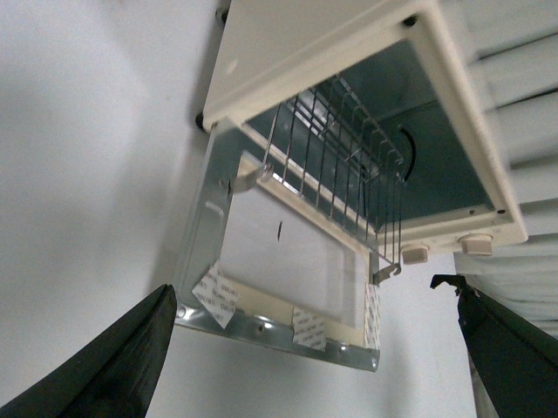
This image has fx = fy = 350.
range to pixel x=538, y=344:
74 mm.
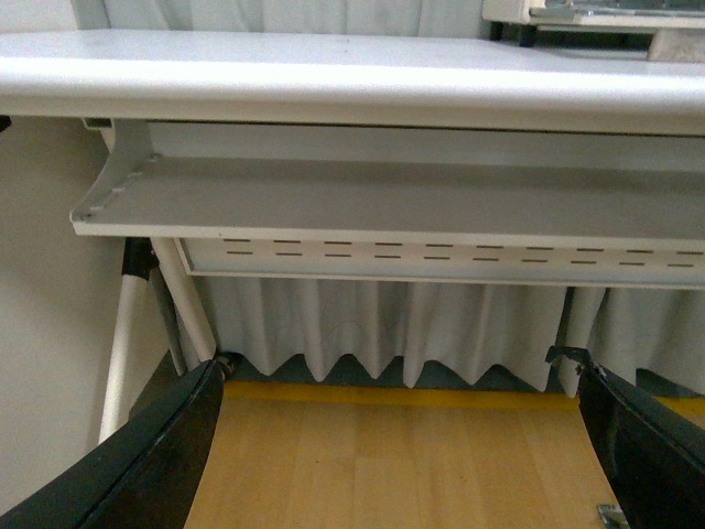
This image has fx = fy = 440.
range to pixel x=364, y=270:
763 mm.
